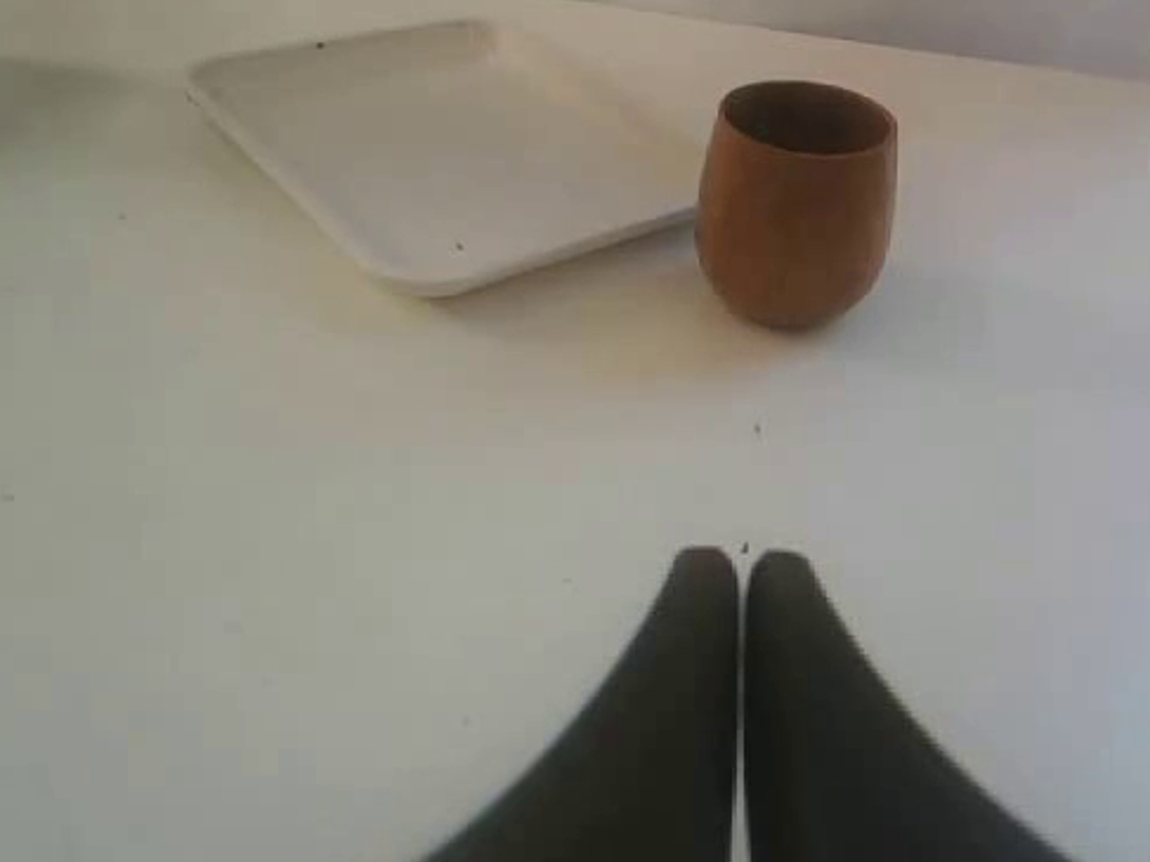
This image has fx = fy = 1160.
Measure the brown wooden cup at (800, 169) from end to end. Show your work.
Physical span ≈ 9.4 cm
Endpoints: (781, 325), (811, 84)
Span in the image = sqrt((811 - 781)^2 + (325 - 84)^2) = 243 px
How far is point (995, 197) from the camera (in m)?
0.557
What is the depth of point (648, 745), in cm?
8.0
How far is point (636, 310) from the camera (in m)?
0.449
